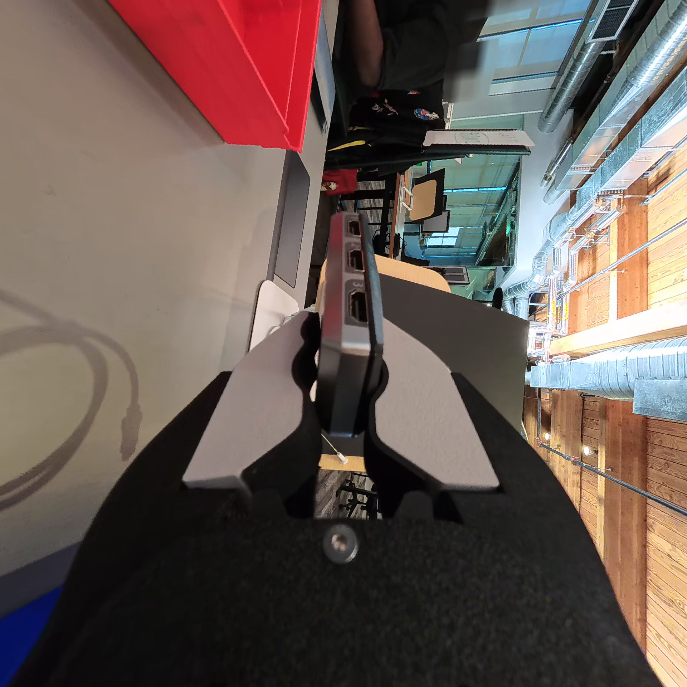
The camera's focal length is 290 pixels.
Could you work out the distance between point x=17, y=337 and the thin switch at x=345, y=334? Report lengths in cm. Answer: 25.6
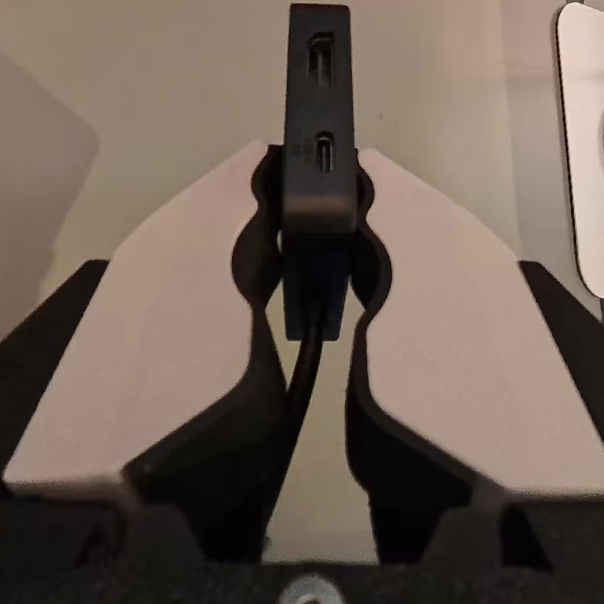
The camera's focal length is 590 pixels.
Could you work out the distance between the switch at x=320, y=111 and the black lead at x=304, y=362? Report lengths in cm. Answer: 5.2
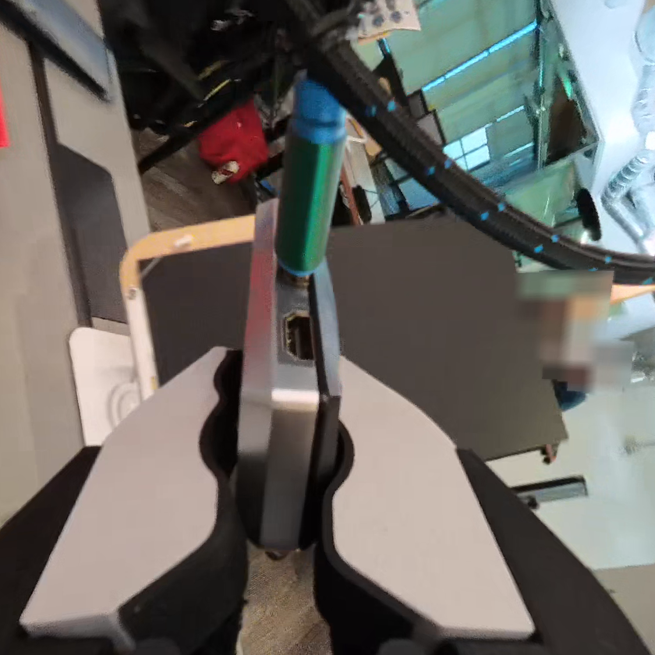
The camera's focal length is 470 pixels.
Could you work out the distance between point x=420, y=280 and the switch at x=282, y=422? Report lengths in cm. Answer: 50.3
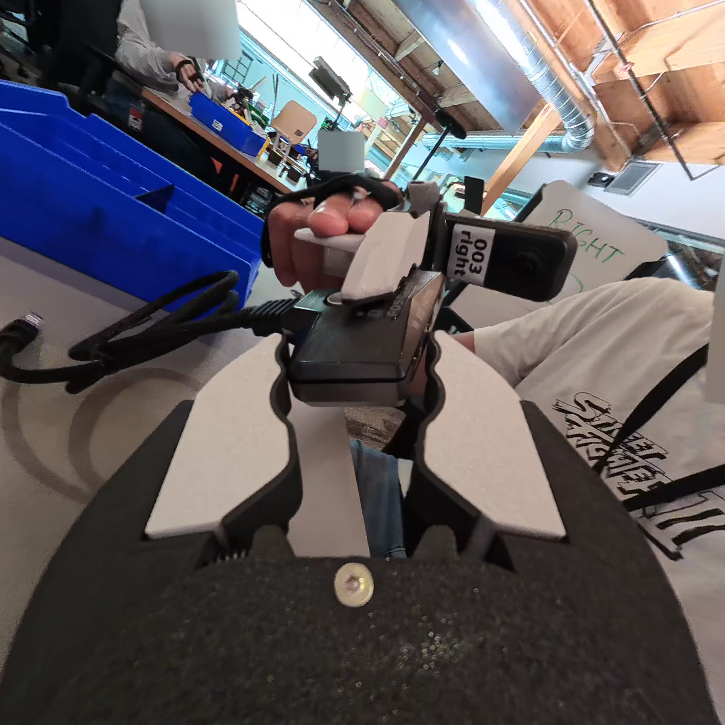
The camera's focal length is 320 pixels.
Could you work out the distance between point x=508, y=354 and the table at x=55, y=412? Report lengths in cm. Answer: 46.5
